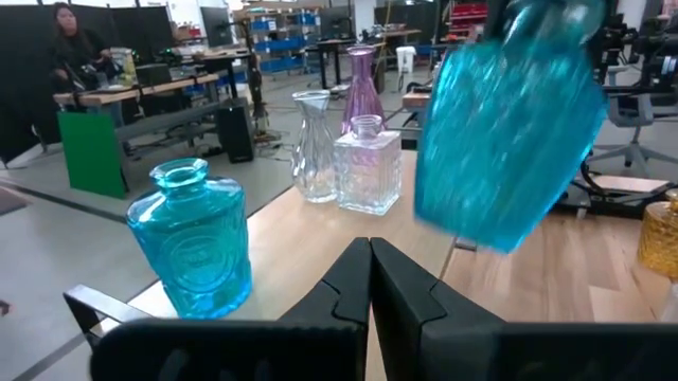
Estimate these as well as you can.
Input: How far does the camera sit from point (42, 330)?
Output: approximately 157.6 cm
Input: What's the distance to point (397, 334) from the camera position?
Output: approximately 7.3 cm
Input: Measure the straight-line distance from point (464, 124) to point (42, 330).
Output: approximately 212.8 cm
